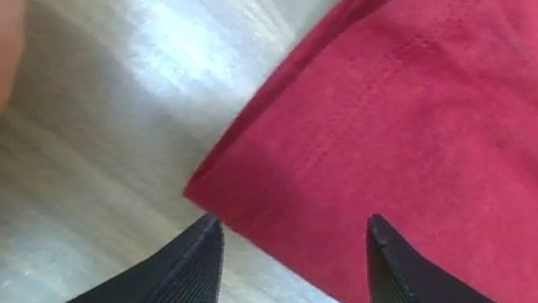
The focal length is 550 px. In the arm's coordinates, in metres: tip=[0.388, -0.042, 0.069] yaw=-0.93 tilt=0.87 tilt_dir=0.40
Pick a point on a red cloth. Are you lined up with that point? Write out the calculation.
Red cloth: pixel (530, 90)
Where the gripper would land, going straight down: (257, 205)
Error right in the picture ≈ 0.114 m
Error up in the picture ≈ 0.044 m
Picture right, in the arm's axes = (cos(yaw), sin(yaw)) = (cos(-0.93), sin(-0.93)) = (0.598, -0.802)
Picture up, in the arm's axes = (-sin(yaw), cos(yaw)) = (0.802, 0.598)
Move = error right × picture right + error up × picture up = 0.114 × (0.598, -0.802) + 0.044 × (0.802, 0.598) = (0.103, -0.065) m
Goal = tip + move = (0.388, -0.042) + (0.103, -0.065) = (0.491, -0.107) m
Length of the move = √(0.103² + (-0.065)²) = 0.122 m
Lined up (within 0.02 m)? 0.122 ≥ 0.02, so no
